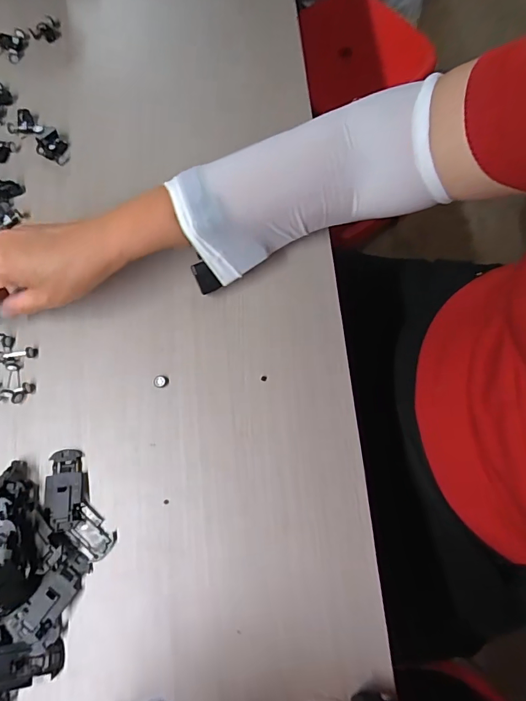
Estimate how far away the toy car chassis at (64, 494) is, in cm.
35.4
